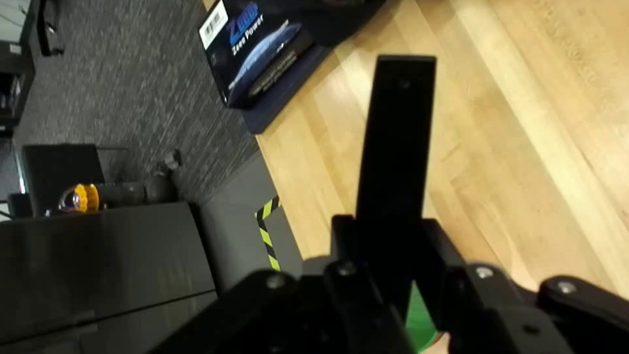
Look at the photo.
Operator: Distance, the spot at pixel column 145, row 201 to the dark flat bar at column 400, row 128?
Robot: ~298.8 centimeters.
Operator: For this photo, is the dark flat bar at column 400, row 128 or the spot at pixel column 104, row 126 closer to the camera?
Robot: The dark flat bar at column 400, row 128.
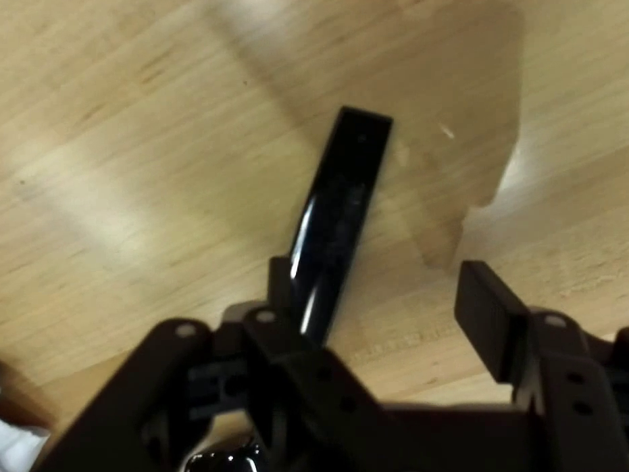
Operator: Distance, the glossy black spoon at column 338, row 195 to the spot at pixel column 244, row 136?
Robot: ~3.5 centimeters.
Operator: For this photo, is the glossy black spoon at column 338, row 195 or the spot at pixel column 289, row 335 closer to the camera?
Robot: The spot at pixel column 289, row 335.
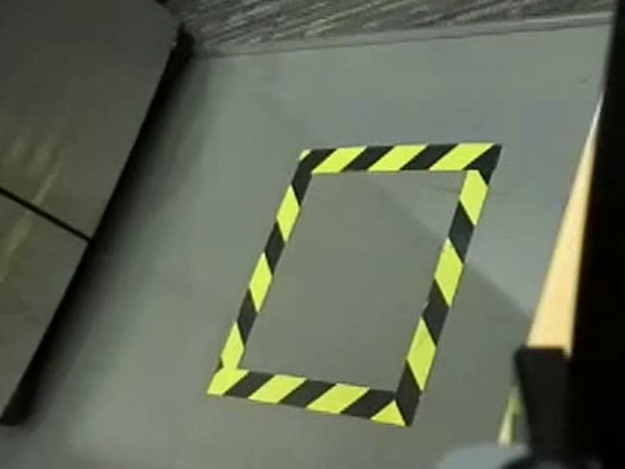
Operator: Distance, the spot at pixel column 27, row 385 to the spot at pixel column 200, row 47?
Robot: ~88.1 centimeters.
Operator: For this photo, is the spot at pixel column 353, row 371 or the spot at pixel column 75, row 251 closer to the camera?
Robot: The spot at pixel column 353, row 371.
